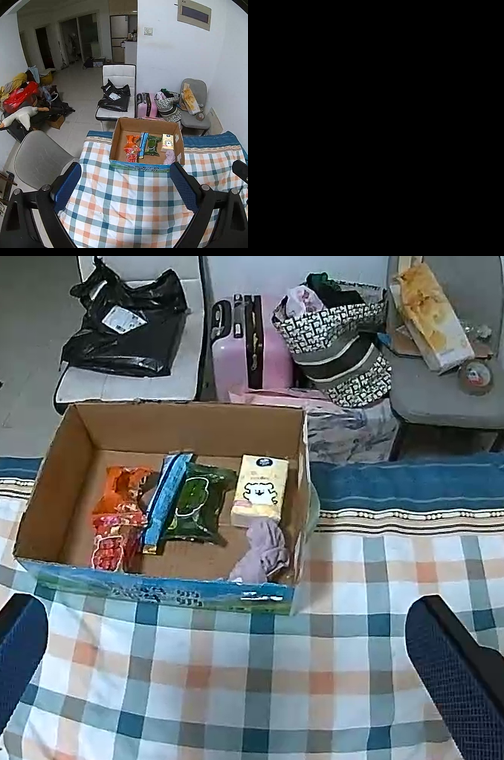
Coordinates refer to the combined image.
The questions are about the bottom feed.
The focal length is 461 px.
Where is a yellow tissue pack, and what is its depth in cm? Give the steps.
Location: (264, 489)
Endpoints: (236, 488), (283, 495)
Size in pixels = √((283 − 236)² + (495 − 488)²) = 48 px
True size ≈ 6.1 cm
Depth = focal length × true size ÷ size in pixels = 461 × 6.1 ÷ 48 = 58.6 cm
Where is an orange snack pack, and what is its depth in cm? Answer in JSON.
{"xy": [119, 489], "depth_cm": 60.5}
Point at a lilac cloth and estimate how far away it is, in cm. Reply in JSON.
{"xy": [266, 549], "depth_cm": 52.8}
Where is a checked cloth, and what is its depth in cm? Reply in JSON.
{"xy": [266, 747], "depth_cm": 43.2}
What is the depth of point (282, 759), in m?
0.422
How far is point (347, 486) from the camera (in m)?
0.631
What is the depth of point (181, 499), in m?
0.590
